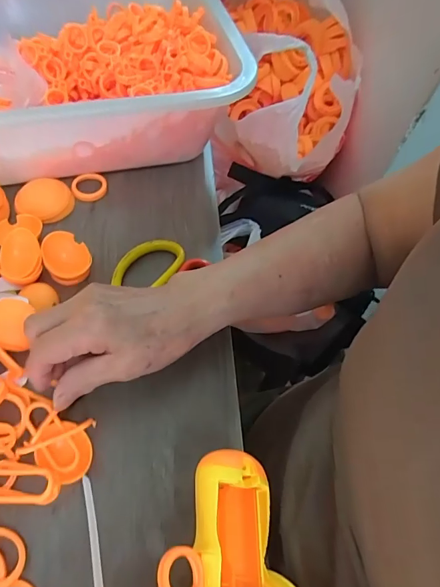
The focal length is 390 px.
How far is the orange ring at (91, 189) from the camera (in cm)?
39.5
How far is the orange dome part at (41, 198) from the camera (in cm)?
38.0
